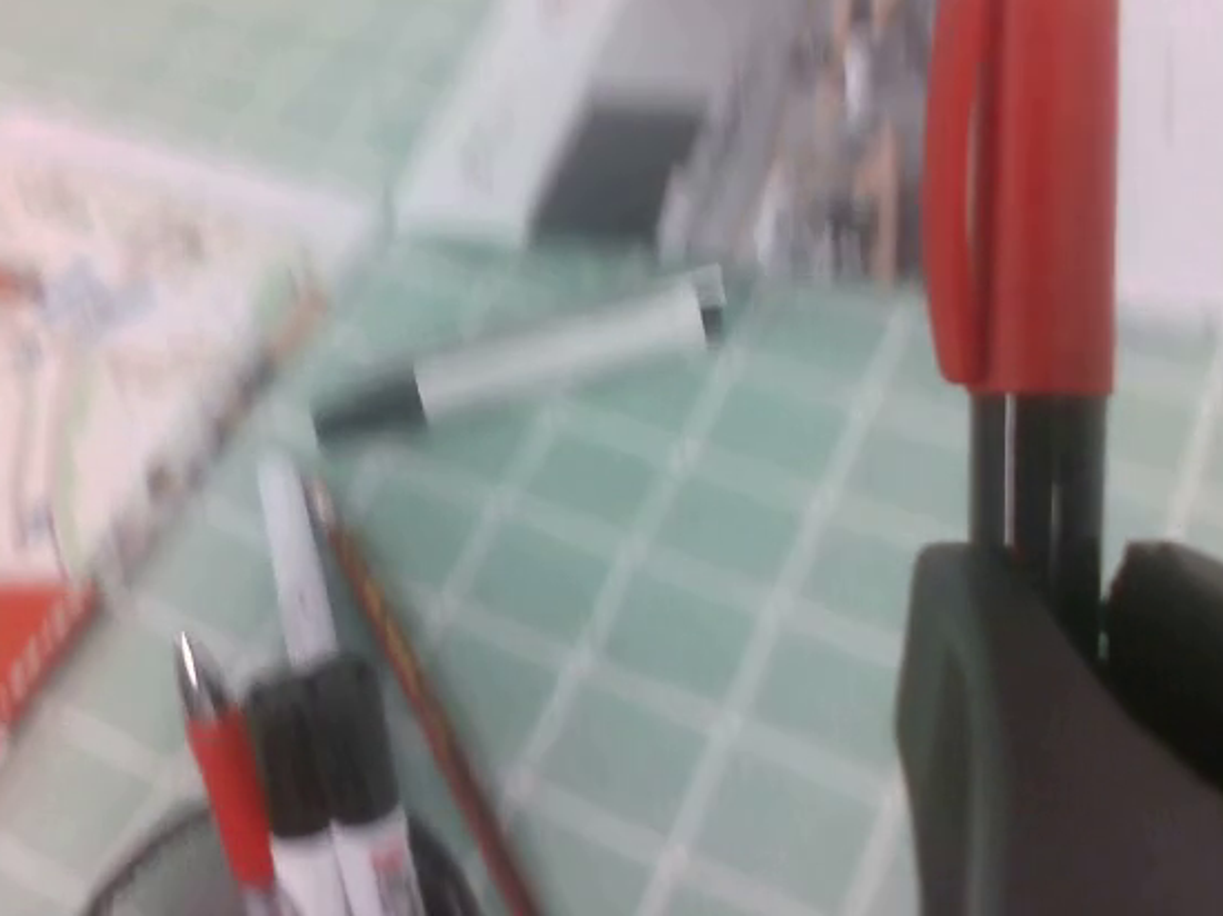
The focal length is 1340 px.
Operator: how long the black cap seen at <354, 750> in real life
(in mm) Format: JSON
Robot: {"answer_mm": 33}
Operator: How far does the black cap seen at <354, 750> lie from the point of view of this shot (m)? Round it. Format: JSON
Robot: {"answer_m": 0.26}
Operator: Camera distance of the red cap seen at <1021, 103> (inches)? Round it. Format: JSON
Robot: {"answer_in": 5}
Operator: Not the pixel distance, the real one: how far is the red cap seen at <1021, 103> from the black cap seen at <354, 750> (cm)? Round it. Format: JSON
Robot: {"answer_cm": 19}
